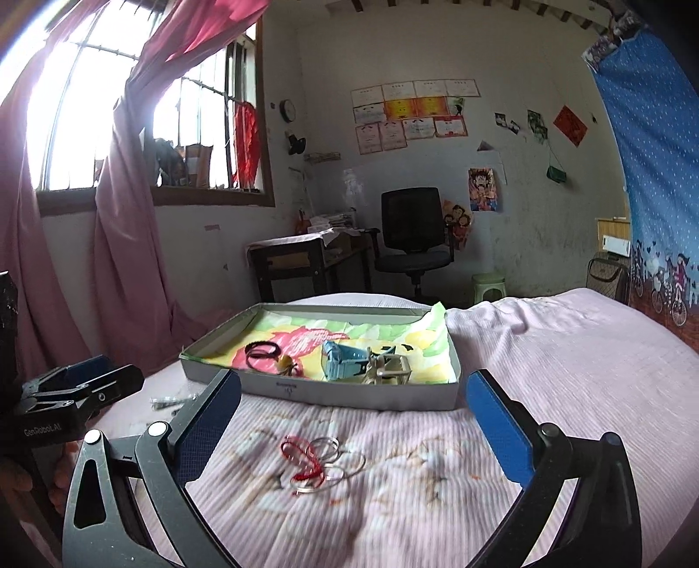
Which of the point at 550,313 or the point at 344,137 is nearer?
the point at 550,313

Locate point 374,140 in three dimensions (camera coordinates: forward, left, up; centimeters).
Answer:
(200.9, -19.6, 130.8)

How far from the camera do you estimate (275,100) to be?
1.511 metres

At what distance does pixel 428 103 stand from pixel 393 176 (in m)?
0.771

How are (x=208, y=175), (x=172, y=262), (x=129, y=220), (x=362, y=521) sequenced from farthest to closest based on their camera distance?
1. (x=208, y=175)
2. (x=172, y=262)
3. (x=129, y=220)
4. (x=362, y=521)

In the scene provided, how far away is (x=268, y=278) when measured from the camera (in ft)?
4.096

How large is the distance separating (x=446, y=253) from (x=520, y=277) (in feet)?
2.910

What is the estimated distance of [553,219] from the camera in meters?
1.767

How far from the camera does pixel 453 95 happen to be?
1.722 m

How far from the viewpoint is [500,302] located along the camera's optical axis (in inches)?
23.20

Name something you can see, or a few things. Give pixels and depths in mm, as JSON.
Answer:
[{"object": "green stool", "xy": [489, 284], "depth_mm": 1673}, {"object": "beige clip", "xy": [390, 369], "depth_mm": 274}, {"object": "blue watch", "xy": [343, 365], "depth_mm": 298}, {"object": "shallow grey box", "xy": [323, 388], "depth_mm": 259}]

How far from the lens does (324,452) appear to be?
205 mm

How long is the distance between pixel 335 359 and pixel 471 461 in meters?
0.182

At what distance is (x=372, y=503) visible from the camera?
0.143 metres

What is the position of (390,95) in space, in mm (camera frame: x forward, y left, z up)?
(1860, -343, 1741)

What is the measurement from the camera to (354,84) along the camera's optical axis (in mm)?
1897

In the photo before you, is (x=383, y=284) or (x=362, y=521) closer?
(x=362, y=521)

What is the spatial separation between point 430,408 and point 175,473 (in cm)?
24.5
